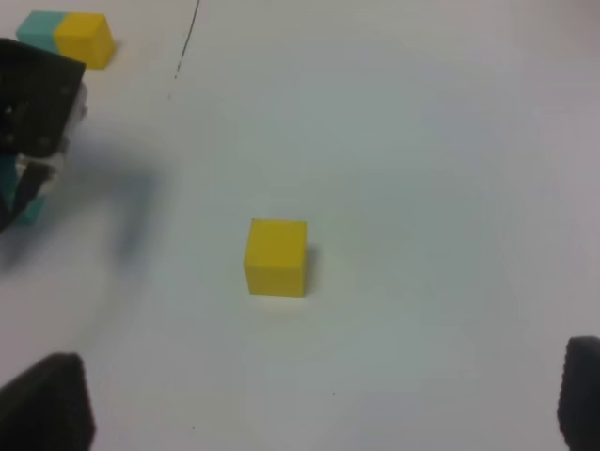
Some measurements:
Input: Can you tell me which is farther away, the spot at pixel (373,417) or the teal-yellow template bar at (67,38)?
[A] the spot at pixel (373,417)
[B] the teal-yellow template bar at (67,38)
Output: [B]
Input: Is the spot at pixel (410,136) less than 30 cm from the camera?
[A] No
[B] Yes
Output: [A]
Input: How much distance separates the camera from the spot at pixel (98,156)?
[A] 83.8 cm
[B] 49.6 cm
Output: [B]
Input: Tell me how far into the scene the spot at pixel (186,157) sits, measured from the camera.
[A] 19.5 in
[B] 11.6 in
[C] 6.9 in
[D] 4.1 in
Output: [A]
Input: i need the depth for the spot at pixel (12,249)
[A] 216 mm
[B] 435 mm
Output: [B]
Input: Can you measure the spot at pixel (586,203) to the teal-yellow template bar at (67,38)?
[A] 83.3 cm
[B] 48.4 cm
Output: [B]
